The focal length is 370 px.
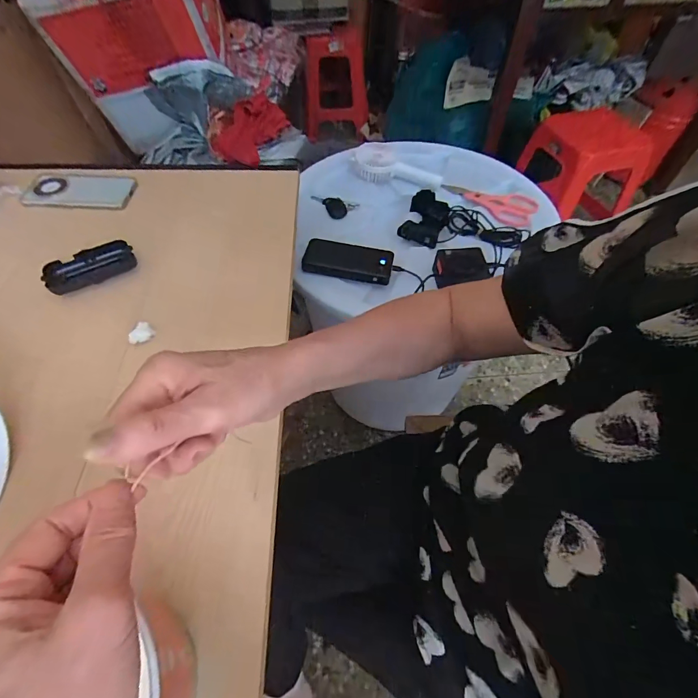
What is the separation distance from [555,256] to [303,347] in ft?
0.73

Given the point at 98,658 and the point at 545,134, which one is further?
the point at 545,134

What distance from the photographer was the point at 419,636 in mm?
385

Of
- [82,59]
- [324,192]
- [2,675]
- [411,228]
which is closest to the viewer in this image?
[2,675]

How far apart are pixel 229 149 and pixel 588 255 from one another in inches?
41.49

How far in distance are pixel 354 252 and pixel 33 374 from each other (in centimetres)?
49.3

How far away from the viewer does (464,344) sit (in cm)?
36.0

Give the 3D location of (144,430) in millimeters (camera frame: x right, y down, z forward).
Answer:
(-109, 43, 198)

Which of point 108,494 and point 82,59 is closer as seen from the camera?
point 108,494

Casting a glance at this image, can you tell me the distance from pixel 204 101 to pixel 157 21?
18.9cm

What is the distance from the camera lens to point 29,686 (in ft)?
0.44

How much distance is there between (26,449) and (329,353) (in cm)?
38.6

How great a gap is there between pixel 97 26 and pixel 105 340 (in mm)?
838

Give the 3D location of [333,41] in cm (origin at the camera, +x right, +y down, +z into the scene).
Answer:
(-7.8, -155.9, 184.3)

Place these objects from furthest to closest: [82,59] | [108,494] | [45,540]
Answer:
1. [82,59]
2. [108,494]
3. [45,540]

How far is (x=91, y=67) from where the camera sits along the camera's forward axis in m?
0.92

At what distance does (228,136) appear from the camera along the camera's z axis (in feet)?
3.41

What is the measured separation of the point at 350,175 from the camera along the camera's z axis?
82.1 cm

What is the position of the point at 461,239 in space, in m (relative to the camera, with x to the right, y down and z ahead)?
(0.219, -0.215, 0.723)

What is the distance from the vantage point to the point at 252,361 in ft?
0.79

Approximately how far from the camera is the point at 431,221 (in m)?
0.73

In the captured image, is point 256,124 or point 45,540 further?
point 256,124

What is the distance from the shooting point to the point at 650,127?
1.76m
